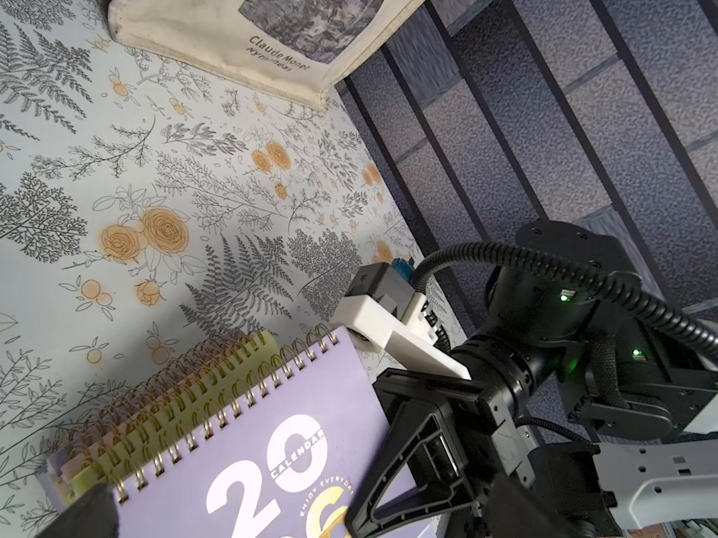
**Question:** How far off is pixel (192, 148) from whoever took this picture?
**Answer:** approximately 35.9 centimeters

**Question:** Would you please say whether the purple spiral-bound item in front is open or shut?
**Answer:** Shut

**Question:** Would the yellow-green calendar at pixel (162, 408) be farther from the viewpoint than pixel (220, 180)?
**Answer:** no

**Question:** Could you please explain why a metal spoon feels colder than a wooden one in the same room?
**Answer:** Metal conducts heat away from your hand faster than wood does.

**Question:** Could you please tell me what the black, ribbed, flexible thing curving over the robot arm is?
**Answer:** A cable conduit

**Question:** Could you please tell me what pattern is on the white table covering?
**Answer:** Flowers, ferns and leafy sprigs

